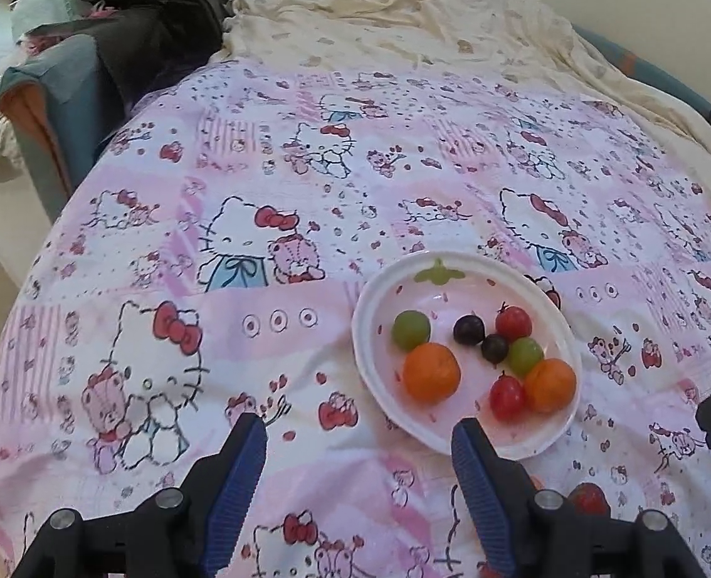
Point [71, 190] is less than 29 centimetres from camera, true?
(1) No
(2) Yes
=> (1)
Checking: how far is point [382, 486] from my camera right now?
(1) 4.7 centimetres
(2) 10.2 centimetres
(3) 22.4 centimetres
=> (3)
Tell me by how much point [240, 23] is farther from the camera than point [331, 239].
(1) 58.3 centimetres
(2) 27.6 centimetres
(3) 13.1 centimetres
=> (1)
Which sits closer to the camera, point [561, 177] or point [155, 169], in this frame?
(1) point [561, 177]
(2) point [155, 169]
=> (2)
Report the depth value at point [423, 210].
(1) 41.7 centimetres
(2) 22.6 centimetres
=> (1)
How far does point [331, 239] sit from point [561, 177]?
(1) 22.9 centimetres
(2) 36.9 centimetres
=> (2)
